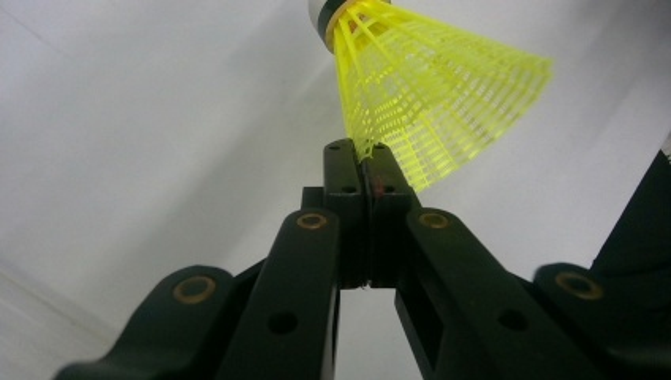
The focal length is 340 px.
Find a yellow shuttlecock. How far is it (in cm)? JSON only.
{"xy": [428, 95], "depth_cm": 10.4}
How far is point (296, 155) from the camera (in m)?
0.160
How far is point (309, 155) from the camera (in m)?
0.161
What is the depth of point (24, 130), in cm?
13.3
